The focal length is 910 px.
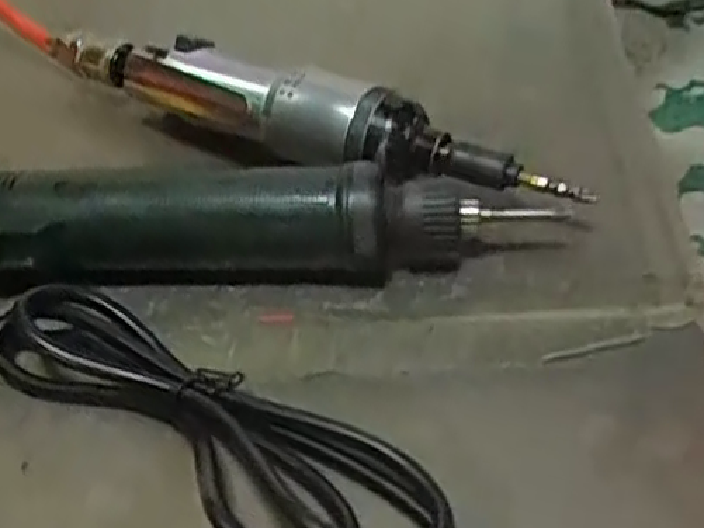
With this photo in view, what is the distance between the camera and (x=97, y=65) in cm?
44.4

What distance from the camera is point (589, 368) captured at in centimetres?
32.1

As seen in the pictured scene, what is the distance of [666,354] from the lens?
322 mm

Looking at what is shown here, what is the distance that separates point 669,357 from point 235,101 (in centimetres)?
20.9

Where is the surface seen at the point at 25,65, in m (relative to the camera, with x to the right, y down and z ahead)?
(-0.179, -0.109, 0.496)

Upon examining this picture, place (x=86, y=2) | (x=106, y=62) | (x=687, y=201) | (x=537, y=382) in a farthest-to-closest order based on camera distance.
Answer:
(x=687, y=201), (x=86, y=2), (x=106, y=62), (x=537, y=382)

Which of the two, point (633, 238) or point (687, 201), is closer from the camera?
point (633, 238)

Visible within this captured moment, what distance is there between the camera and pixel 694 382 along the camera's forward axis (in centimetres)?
31.3

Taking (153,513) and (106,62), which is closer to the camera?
(153,513)

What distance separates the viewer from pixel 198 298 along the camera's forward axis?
1.181 ft

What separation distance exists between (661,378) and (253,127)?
0.20 meters

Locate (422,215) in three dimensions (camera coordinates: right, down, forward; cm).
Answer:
(2.6, -1.8, 34.3)

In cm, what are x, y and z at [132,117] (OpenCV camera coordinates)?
(-10.8, -7.3, 44.8)

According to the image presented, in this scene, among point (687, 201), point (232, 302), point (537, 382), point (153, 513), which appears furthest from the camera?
point (687, 201)

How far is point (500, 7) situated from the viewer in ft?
2.31

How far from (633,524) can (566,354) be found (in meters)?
0.07

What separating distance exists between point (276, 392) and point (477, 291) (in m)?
0.09

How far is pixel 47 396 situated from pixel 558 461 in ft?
0.58

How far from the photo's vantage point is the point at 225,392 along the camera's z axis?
0.998 ft

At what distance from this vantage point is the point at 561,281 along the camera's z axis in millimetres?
348

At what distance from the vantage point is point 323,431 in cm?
29.6

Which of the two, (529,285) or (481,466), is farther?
(529,285)

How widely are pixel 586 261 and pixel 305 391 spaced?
0.12m
